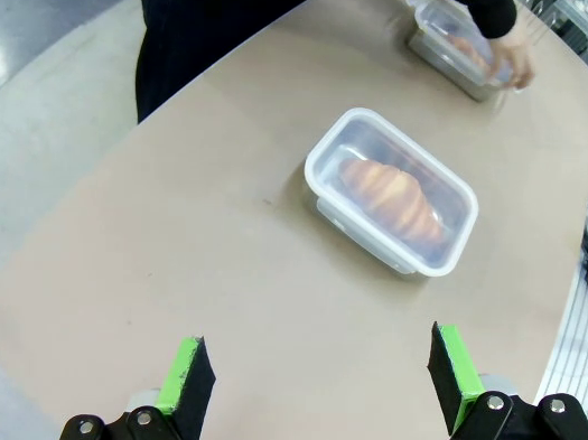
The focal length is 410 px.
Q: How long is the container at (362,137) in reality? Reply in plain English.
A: The maximum extent of the container at (362,137) is roughly 7.5 inches.
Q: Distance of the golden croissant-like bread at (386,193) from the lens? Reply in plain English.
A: The camera is separated from the golden croissant-like bread at (386,193) by 17.3 inches.
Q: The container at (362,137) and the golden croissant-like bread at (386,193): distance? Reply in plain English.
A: The container at (362,137) and the golden croissant-like bread at (386,193) are 2.9 inches apart.
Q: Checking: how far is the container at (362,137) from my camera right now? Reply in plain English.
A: The image puts the container at (362,137) at a depth of 18.0 inches.
